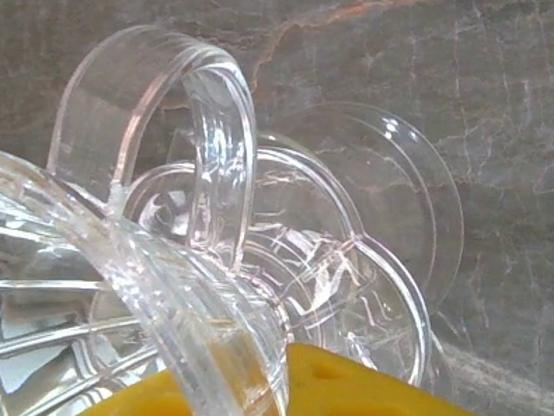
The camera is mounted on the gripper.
The photo places the spot at pixel (455, 112) at a depth of 23.2 cm.
Relative to the camera, the spot at pixel (321, 100) sits at a depth of 26.0 cm.
The distance between the lens and the spot at pixel (483, 369) is 23.7 cm.
